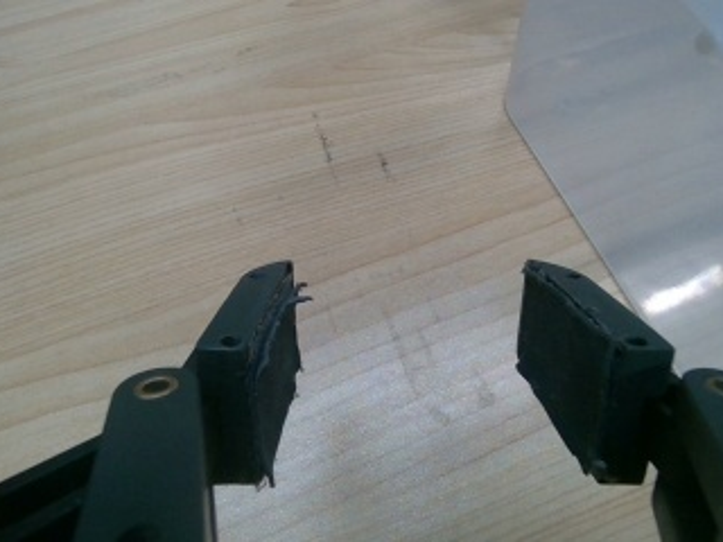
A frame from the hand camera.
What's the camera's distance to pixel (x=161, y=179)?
20.9 centimetres.
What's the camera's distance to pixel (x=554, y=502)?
14.4 centimetres.
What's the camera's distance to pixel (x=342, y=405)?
16.1 centimetres.
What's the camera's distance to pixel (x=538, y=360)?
9.4 centimetres.
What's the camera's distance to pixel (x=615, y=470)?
7.6 centimetres.
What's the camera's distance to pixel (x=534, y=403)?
15.8 centimetres.
